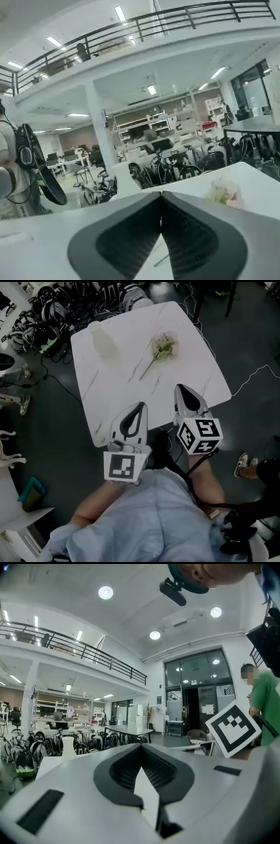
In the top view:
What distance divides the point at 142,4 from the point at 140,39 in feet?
9.26

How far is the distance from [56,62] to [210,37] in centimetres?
389.5

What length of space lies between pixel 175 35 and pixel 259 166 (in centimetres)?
289.7

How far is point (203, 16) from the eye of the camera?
8.537ft

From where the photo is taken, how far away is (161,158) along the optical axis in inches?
104.76

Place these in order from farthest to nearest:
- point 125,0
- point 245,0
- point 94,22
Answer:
point 94,22 → point 125,0 → point 245,0

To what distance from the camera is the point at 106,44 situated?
10.263 ft

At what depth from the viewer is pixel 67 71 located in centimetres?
304.0

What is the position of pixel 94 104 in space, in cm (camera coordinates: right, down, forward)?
(-99.0, -72.9, 307.2)

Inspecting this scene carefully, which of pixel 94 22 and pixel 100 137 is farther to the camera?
pixel 94 22

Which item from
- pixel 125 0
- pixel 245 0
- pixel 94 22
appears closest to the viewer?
pixel 245 0

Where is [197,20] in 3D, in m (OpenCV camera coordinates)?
(1.298, -2.869, 2.644)

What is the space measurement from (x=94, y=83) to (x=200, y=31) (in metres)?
2.62

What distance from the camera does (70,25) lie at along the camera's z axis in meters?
4.57

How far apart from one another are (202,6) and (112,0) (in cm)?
319.6

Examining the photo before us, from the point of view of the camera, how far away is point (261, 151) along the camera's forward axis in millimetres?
1917

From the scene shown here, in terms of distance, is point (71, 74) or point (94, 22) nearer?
point (71, 74)

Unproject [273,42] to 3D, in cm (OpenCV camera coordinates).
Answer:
(368.4, -268.0, 252.1)

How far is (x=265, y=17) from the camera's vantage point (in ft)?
7.20

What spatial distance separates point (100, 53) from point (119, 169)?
357.0 centimetres

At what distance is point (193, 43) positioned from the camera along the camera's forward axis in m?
2.56

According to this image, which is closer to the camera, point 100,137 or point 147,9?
point 100,137

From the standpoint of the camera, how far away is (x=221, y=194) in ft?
1.07
